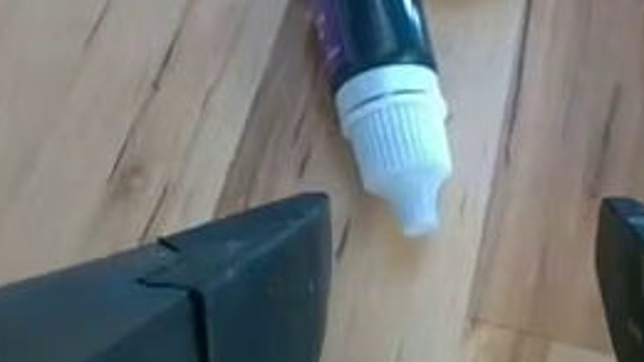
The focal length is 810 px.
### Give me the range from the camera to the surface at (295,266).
8.7 cm.

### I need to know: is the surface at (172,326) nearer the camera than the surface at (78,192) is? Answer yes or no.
Yes.

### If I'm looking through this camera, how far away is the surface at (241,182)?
13.8 cm.

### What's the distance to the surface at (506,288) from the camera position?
13.3 cm.

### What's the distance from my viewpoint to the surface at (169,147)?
13.9 cm.

